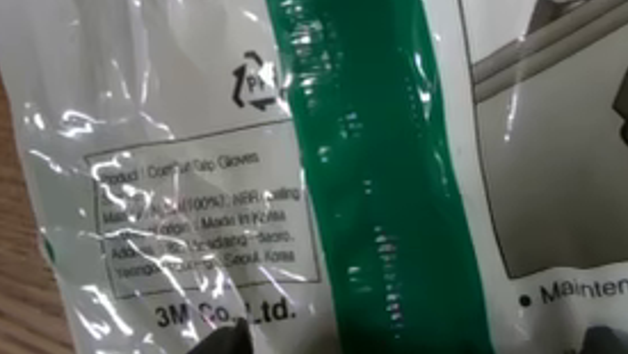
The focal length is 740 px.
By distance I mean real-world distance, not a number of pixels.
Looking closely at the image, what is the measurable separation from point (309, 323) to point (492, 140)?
0.036m

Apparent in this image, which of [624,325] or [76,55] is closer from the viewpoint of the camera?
[624,325]

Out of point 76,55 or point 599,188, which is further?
point 76,55

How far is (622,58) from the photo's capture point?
0.078 m

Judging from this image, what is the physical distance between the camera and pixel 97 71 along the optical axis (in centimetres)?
11.0

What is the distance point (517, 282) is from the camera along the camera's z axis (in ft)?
0.303

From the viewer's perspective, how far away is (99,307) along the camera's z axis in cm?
12.4

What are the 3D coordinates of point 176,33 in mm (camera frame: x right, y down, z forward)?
(-18, -20, 102)

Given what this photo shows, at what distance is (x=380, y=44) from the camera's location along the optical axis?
3.56 inches

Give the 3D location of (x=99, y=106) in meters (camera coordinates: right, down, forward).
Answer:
(-0.031, -0.011, 0.112)

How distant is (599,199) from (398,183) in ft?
0.081

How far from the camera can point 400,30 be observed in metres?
0.089

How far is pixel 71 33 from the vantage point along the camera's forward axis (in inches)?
4.34

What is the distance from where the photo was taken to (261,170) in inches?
4.00

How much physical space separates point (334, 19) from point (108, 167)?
43mm

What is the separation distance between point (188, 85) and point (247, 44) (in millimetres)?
11

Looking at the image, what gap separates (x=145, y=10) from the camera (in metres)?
0.104

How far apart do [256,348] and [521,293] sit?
0.039 meters

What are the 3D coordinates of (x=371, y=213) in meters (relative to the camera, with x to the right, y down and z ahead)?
(0.008, 0.005, 0.096)

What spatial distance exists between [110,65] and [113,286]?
34 mm
